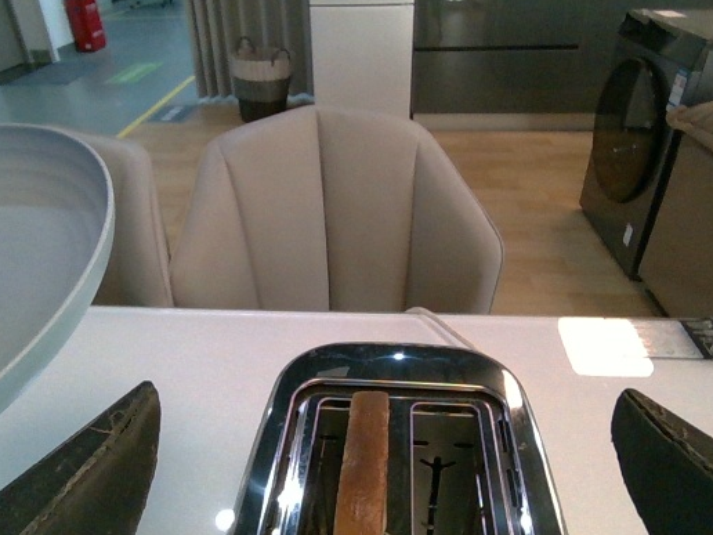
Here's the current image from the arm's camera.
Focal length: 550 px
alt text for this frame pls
A gripper's view of a shiny two-slot toaster on a white table, with a brown slice in the left slot and beige chairs behind.
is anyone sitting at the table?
No, nobody's there.
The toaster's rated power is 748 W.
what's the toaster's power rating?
The toaster is rated at 748 W.
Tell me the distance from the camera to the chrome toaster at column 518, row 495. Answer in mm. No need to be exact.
256 mm
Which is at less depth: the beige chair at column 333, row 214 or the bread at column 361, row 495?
the bread
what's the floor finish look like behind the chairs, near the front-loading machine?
It has a light brown wood-plank look.
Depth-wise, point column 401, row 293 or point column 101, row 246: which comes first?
point column 101, row 246
